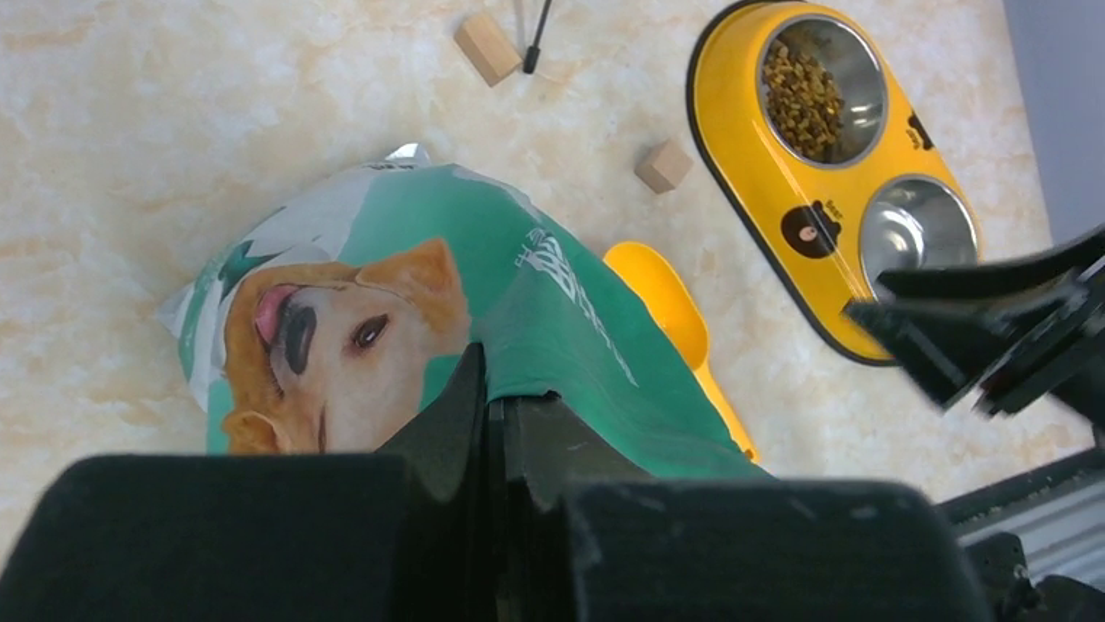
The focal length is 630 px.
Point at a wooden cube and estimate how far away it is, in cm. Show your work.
Pixel: (487, 47)
Opposite edges: (466, 19), (508, 75)
Span in the image = sqrt((508 - 466)^2 + (75 - 19)^2) = 70 px
Real span ≈ 5.3 cm
Depth = focal length * real span / span in the image = 630 * 5.3 / 70 = 47.7 cm
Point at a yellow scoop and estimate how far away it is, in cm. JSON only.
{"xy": [641, 266], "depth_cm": 49.5}
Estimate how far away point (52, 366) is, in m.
0.416
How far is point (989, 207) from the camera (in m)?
0.652
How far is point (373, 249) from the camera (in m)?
0.185
